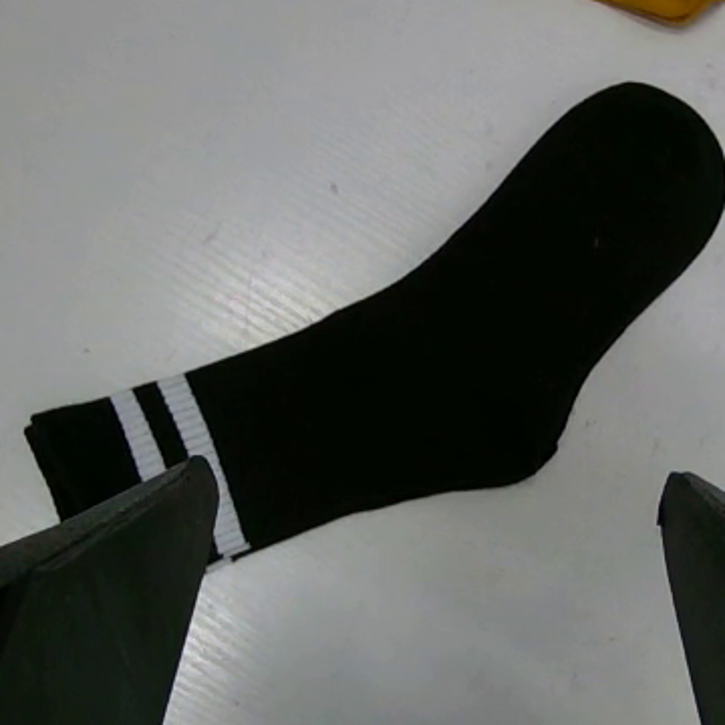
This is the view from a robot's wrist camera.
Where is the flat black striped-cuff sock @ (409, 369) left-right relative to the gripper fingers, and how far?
Left by 1.9 centimetres.

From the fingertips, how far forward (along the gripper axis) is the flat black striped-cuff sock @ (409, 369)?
Approximately 12.2 centimetres.

